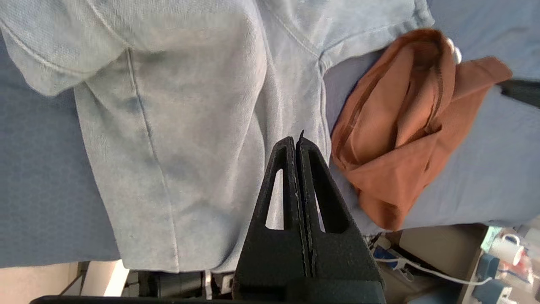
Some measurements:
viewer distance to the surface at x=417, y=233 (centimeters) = 137.6
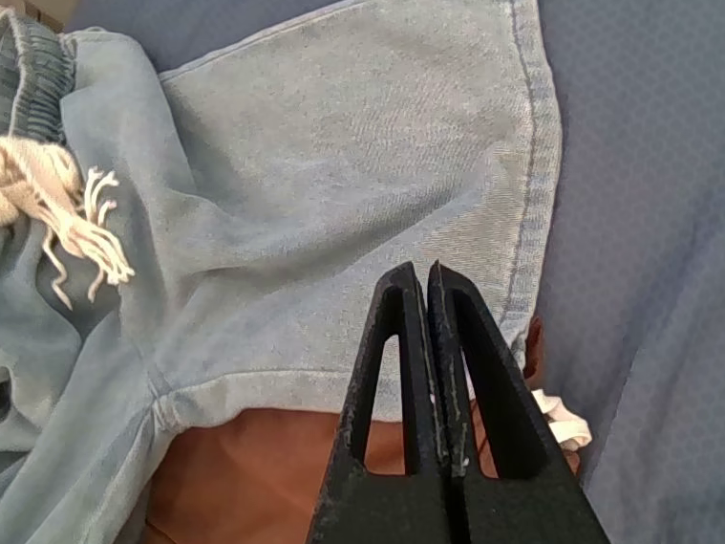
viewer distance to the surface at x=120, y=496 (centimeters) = 33.9
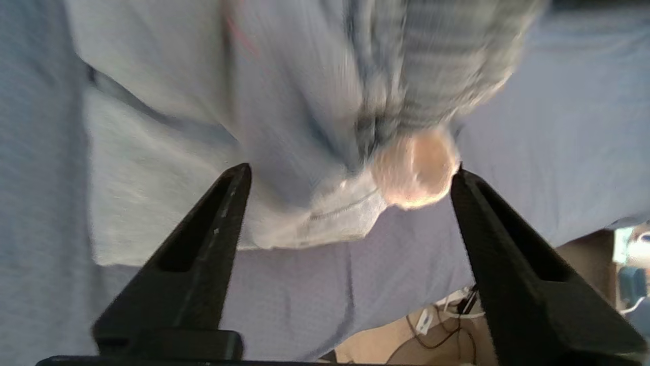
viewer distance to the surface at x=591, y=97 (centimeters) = 60.3
